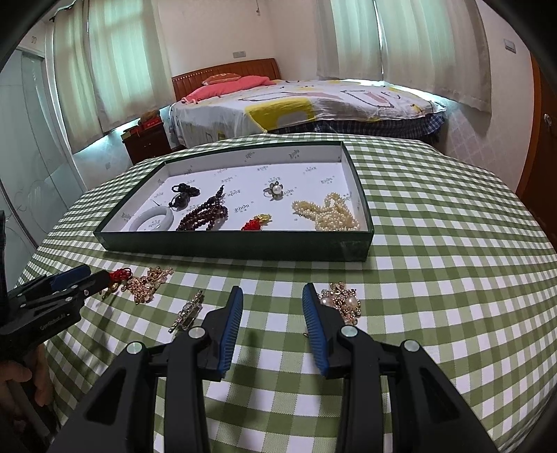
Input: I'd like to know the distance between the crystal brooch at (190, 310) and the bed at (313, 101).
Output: 66.8 cm
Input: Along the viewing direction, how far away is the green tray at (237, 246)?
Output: 18.1 cm
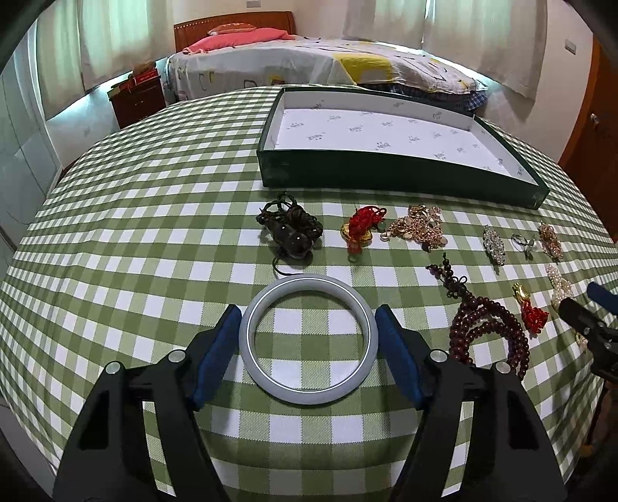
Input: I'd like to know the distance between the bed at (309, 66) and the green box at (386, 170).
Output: 52.4 cm
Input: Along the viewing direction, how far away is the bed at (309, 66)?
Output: 48.7 cm
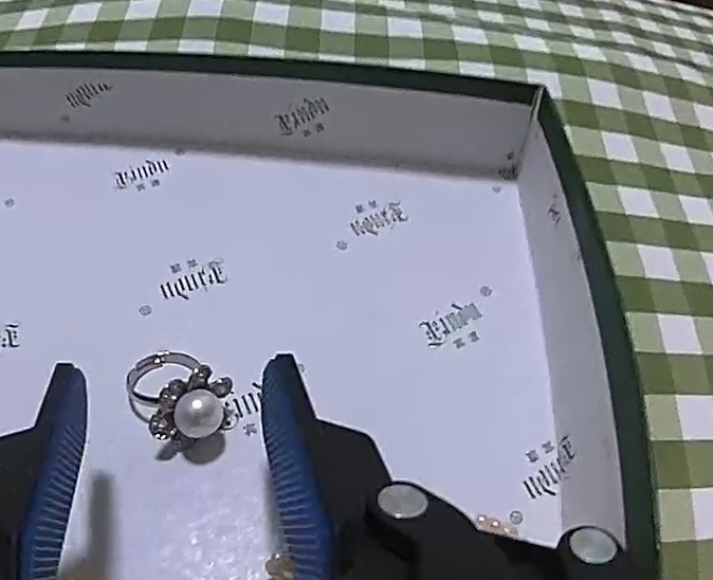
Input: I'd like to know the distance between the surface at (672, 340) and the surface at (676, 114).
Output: 12.3 cm
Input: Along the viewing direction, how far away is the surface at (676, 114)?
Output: 25.7 cm
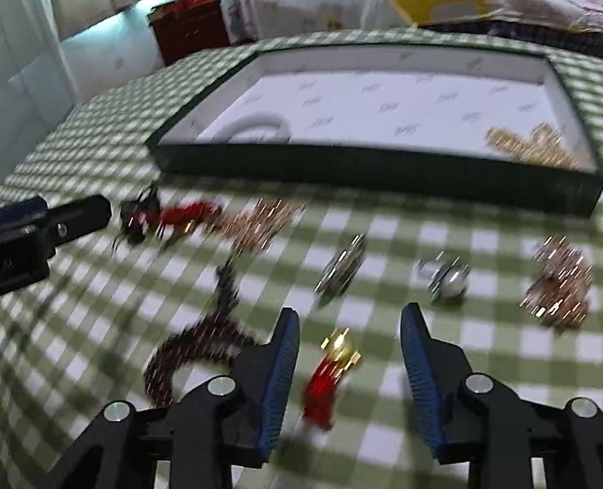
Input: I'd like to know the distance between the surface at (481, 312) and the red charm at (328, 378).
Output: 7.6 cm
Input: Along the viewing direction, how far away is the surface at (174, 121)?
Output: 29.8 cm
